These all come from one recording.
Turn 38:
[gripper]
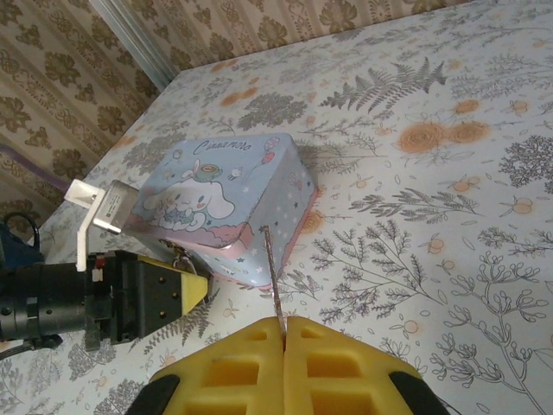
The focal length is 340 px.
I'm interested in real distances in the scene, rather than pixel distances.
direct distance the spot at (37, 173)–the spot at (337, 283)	27 inches
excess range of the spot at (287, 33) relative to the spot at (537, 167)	15 inches
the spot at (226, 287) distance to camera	13 inches
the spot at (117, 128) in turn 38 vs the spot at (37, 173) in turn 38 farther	The spot at (117, 128) in turn 38
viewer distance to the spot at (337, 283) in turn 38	11 inches
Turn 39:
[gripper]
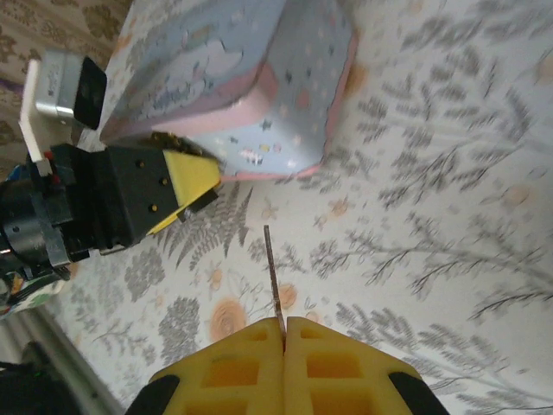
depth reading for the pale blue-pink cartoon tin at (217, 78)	8 inches
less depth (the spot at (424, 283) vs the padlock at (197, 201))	The spot at (424, 283)
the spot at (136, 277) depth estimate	14 inches
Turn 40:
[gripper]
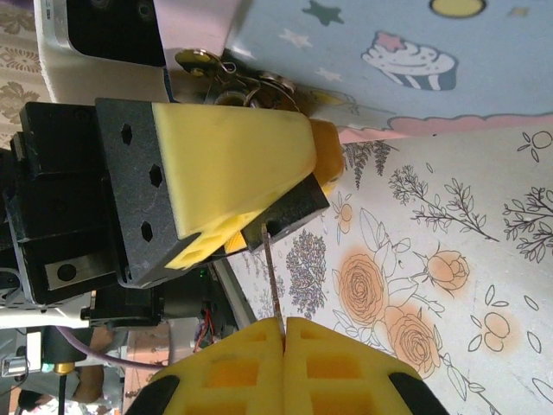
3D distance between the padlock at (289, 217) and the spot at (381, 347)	4 inches
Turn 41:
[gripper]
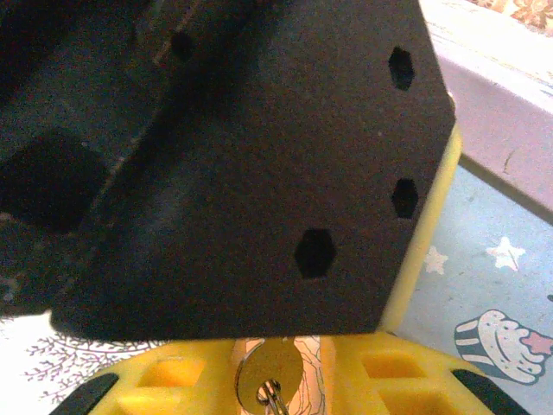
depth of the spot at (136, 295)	1 inch
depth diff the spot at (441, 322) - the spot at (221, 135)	4 inches
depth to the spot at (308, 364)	5 inches
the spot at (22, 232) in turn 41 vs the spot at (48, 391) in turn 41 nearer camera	The spot at (22, 232) in turn 41
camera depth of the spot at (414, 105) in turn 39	8 inches
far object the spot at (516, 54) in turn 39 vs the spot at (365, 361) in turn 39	The spot at (516, 54) in turn 39
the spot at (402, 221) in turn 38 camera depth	11 inches
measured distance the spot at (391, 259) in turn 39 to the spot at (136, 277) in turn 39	11 inches
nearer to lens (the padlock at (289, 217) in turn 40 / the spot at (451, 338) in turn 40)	The padlock at (289, 217) in turn 40
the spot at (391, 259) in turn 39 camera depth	8 inches
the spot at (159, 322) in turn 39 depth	12 inches
